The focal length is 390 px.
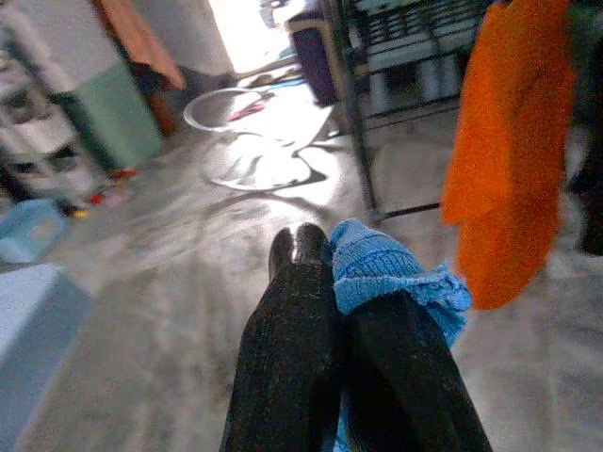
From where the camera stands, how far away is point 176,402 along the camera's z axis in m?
0.937

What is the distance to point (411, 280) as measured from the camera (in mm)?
63

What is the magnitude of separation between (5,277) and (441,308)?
316mm

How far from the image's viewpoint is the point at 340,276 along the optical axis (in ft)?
0.221

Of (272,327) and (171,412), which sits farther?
(171,412)

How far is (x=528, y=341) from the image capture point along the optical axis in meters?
0.845

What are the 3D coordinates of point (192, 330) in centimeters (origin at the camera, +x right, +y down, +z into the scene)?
(-32.6, 30.5, 110.4)

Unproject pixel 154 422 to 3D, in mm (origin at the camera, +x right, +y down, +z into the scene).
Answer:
(-363, 475, 911)

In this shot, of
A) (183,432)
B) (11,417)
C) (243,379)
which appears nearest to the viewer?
(243,379)

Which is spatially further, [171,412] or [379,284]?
[171,412]

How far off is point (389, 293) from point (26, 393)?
0.287 m

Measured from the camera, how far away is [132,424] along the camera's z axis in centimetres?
92.4

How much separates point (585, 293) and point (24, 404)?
1061 mm

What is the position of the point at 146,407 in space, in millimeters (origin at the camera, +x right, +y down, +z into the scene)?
(-396, 457, 948)

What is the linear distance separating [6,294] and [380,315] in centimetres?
29.5

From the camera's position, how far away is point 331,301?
0.064 m

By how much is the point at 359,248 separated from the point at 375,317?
0.014 metres

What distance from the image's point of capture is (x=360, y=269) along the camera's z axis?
6.7 cm

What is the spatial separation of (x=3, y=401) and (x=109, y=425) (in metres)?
0.867

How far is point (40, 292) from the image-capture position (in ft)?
0.909

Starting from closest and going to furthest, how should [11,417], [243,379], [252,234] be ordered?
[243,379]
[11,417]
[252,234]

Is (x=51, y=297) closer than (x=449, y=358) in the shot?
No

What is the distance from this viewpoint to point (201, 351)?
103.5 cm
